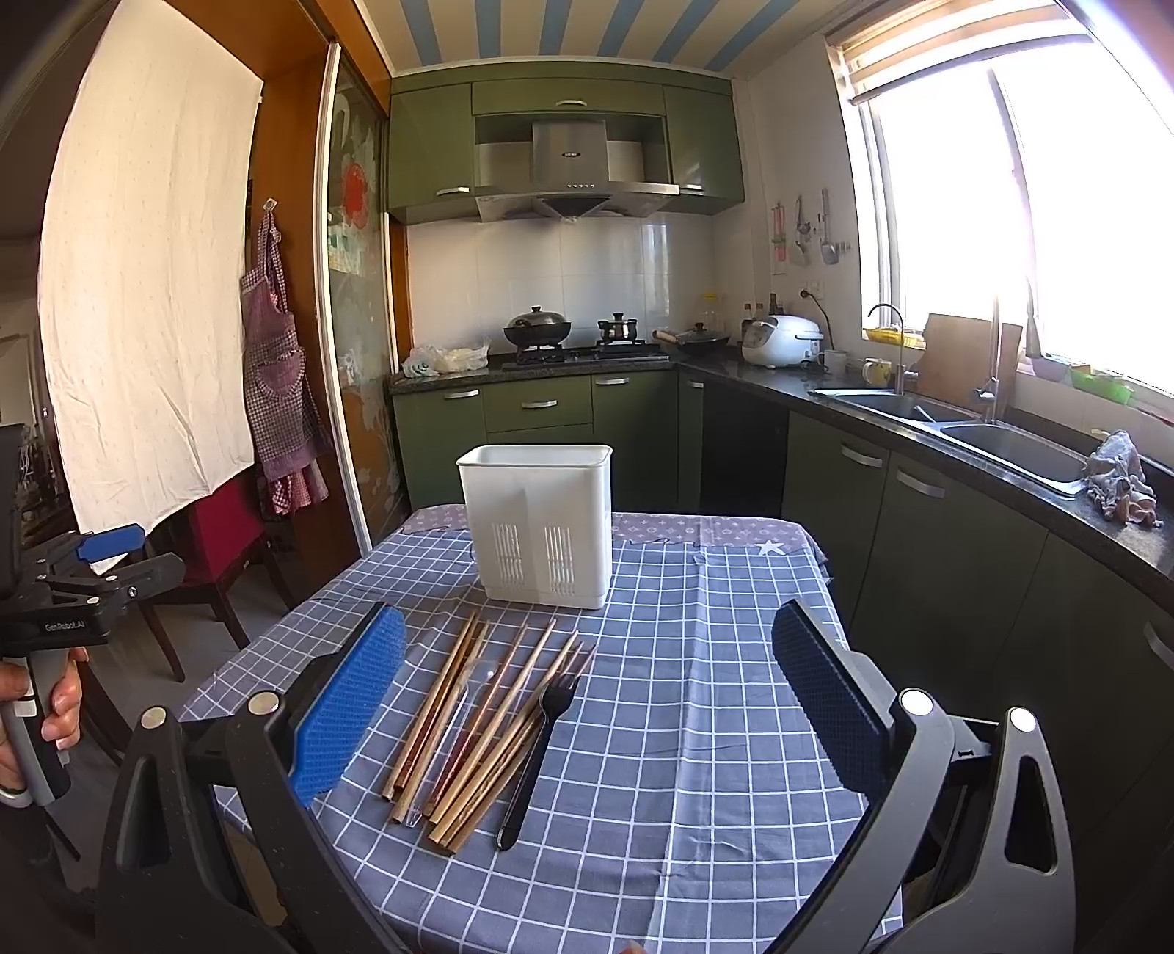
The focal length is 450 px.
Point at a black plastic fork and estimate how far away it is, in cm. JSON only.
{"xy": [536, 756], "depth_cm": 28.2}
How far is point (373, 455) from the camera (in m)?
1.630
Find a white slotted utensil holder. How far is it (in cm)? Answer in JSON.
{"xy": [540, 525], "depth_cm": 42.7}
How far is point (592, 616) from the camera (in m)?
0.447
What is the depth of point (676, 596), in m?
0.466
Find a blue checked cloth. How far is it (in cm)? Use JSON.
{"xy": [698, 698], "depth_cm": 32.8}
